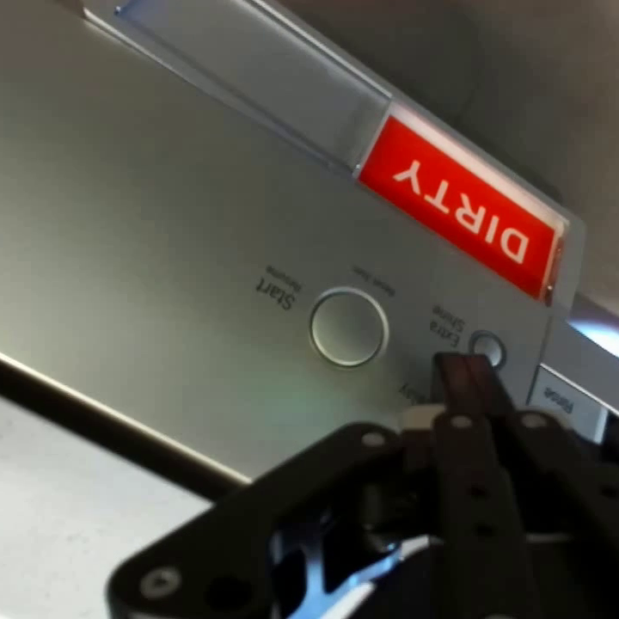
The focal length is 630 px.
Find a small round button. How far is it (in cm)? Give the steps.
Position in the image: (349, 327)
Edge pixels: (313, 310), (381, 344)
Size in pixels = sqrt((381 - 313)^2 + (344 - 310)^2) = 76 px
Actual size ≈ 2.1 cm
Depth = focal length * actual size / size in pixels = 630 * 2.1 / 76 = 17.4 cm
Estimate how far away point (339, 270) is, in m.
0.176
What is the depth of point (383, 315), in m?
0.177
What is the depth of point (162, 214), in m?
0.163
